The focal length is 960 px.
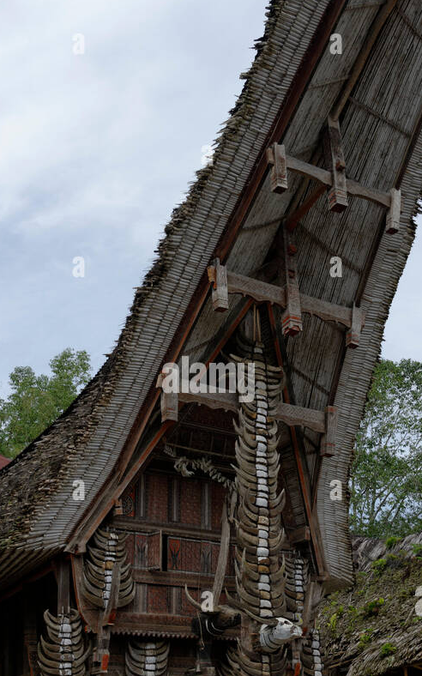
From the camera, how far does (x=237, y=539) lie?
40.0 feet

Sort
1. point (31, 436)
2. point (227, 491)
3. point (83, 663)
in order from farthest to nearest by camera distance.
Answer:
point (31, 436) → point (227, 491) → point (83, 663)

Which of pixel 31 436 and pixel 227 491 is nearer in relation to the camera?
pixel 227 491

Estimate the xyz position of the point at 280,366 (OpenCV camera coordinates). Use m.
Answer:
(1.02, 0.42, 14.03)

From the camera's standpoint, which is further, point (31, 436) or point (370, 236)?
point (31, 436)

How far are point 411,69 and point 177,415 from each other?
5929 mm

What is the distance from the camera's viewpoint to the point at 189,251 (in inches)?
500

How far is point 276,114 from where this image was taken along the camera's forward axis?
40.6 ft

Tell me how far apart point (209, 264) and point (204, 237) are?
388 mm

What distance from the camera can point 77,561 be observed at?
1268 centimetres

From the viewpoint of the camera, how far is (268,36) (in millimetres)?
12056

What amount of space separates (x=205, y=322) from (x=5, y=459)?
924 centimetres

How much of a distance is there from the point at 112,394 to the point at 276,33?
497 centimetres

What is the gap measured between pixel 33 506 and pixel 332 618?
14.4m

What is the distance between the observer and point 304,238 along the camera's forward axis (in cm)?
1436

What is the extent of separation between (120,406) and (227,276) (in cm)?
224

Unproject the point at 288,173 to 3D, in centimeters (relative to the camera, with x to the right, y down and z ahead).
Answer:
(103, -216, 1301)

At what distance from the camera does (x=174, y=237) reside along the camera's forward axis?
499 inches

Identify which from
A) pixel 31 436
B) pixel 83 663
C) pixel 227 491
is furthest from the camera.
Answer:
pixel 31 436

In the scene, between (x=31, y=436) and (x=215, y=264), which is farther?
(x=31, y=436)

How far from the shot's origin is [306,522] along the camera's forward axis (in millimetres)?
14605

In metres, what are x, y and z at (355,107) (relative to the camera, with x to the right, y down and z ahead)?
(2.03, -3.23, 13.91)

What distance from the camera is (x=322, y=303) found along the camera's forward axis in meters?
13.7
